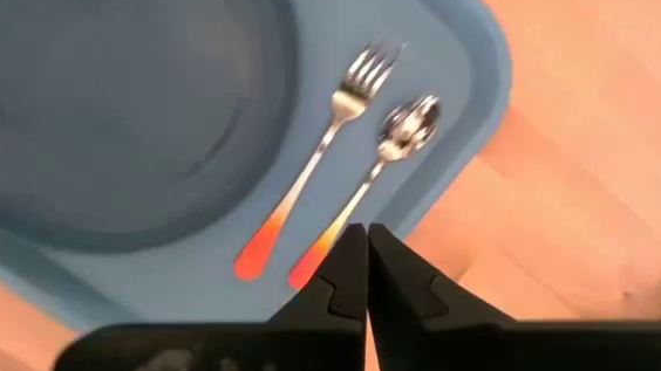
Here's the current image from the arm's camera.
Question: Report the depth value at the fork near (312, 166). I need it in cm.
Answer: 29.7 centimetres

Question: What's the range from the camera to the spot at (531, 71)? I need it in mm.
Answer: 301 millimetres

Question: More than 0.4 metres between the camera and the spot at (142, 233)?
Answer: no

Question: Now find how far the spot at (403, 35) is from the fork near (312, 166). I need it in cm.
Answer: 12.3 centimetres

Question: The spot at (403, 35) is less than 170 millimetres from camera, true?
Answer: no

